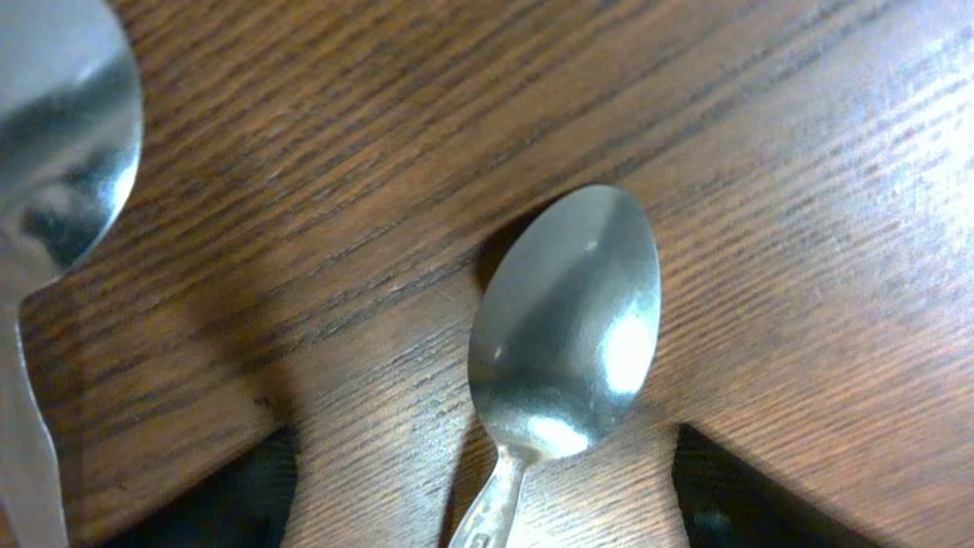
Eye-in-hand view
Picture a shutter sliding down over the image from the top. Which gets covered first: the metal spoon at (69, 73) or the shiny spoon at (566, 324)? the metal spoon
When pixel columns are numbered from the left, which object has the smaller column index, the metal spoon at (69, 73) or the shiny spoon at (566, 324)? the metal spoon
Suppose a coordinate system puts the shiny spoon at (566, 324) at a lower x than the metal spoon at (69, 73). Toward which image side, right or left, does x increase? left
Does a band rising from the image's bottom edge touch the metal spoon at (69, 73) before it touches the shiny spoon at (566, 324)? no
